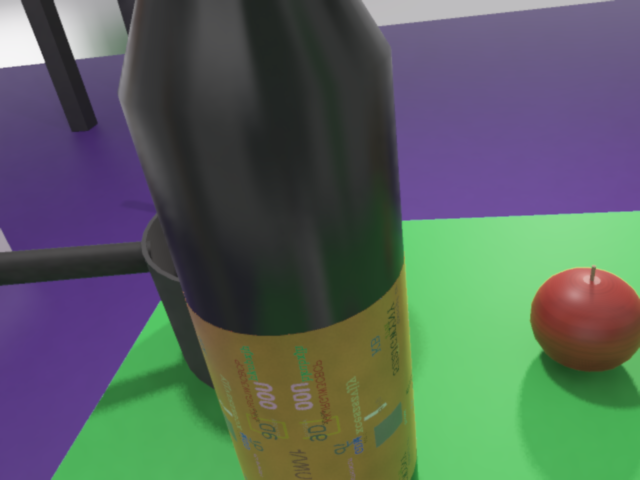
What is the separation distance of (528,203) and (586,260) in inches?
57.05

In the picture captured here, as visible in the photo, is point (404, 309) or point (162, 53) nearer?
point (162, 53)

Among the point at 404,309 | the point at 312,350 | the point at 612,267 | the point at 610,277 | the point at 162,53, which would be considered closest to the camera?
the point at 162,53

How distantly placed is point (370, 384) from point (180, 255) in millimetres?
84

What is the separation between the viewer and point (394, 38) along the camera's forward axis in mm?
4025

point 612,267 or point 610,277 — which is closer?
point 610,277

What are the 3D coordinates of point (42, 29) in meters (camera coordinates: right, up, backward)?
(-1.427, 1.082, -2.832)

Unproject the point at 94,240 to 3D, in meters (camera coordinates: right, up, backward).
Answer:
(-0.817, -0.002, -1.995)

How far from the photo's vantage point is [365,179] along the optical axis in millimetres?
166

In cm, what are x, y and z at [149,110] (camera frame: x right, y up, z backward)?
(-4.7, 3.5, -15.0)

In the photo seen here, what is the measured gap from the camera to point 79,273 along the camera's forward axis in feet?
1.182

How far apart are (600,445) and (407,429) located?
0.136 metres

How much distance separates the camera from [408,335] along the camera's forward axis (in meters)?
0.226

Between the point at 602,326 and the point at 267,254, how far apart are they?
0.235m

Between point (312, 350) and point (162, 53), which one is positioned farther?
point (312, 350)

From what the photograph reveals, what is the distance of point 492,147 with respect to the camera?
7.260ft

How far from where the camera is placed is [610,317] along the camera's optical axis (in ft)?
1.031

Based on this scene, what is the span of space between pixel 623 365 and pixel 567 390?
0.143 feet

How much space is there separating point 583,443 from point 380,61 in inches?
10.08

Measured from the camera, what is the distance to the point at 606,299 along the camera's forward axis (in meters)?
0.318

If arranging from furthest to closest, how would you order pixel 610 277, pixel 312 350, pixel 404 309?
pixel 610 277, pixel 404 309, pixel 312 350

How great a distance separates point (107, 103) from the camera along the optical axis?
11.690 feet

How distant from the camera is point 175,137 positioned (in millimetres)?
151
